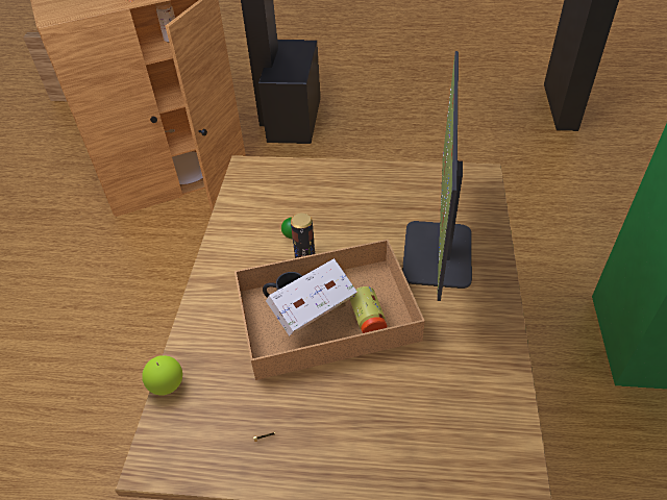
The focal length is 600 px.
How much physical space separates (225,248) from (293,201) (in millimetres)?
247

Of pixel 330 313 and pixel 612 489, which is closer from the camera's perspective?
pixel 330 313

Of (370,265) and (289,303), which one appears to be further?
(370,265)

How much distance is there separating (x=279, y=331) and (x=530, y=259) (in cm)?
135.1

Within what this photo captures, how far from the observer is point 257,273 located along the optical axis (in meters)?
1.434

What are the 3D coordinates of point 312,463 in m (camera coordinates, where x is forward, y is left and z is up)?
(1.159, 0.041, -0.413)

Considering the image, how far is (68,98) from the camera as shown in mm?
2201

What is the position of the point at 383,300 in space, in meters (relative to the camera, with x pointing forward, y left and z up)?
(1.428, -0.118, -0.121)

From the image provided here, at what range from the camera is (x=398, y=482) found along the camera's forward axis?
1126 mm

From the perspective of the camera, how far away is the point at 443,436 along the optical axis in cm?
118.6

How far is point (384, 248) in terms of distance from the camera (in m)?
1.483

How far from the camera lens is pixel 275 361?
1.262 metres

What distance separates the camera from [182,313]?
142.8 centimetres

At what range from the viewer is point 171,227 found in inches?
101.25

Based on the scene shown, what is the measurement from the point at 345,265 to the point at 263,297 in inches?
8.61

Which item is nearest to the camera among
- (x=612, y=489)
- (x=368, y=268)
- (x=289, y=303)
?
(x=289, y=303)

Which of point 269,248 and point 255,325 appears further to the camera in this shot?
point 269,248

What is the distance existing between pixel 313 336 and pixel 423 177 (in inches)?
25.18

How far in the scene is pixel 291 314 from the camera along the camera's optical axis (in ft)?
4.183

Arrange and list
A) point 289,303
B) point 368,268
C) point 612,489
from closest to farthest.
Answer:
point 289,303 < point 368,268 < point 612,489

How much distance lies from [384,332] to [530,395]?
1.079 ft

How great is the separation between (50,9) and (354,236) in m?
1.422

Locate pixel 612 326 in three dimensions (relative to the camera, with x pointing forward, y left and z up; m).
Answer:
(2.009, -0.936, -0.257)
